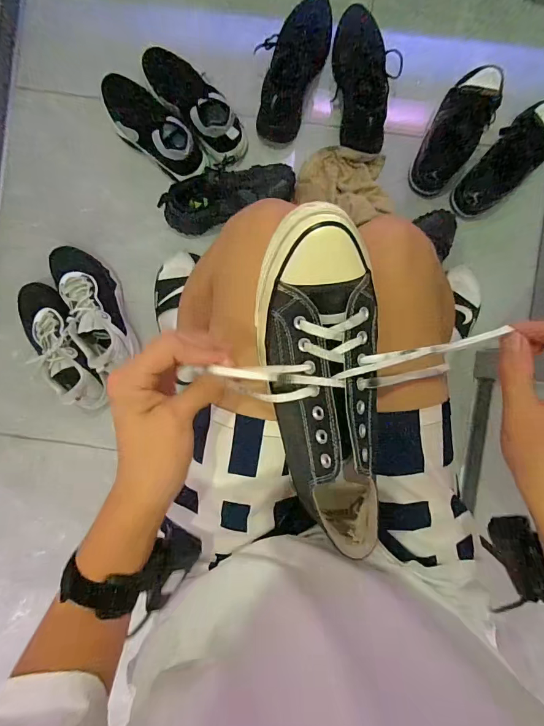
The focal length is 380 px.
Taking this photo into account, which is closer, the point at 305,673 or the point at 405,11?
the point at 305,673

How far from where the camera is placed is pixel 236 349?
0.365 metres

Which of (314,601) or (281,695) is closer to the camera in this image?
(281,695)

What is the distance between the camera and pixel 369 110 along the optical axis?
793 mm

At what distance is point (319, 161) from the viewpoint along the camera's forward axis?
2.776ft

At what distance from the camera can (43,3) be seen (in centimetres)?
82.2

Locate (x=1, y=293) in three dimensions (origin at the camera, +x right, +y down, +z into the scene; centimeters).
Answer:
(-60.7, -15.5, 84.3)

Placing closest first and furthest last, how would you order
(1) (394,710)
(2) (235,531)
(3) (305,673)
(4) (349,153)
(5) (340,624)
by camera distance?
(1) (394,710)
(3) (305,673)
(5) (340,624)
(2) (235,531)
(4) (349,153)

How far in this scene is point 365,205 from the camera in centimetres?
80.6

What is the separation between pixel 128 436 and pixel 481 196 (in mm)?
876

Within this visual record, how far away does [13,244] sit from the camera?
829 millimetres

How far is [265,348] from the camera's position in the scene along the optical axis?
0.326 meters

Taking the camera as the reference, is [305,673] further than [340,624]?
No

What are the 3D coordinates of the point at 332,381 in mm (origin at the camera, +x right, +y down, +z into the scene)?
(49, 15, 301)

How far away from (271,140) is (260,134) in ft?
0.091

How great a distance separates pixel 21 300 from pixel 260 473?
748mm

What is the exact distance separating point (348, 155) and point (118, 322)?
0.629 metres

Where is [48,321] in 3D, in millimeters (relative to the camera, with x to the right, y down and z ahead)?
(-487, -90, 817)

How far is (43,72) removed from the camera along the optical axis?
0.840 m

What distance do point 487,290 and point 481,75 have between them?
456 mm

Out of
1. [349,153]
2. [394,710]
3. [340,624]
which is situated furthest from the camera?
[349,153]

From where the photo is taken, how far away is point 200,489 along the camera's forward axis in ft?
1.320

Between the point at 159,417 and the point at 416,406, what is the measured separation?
0.249 metres
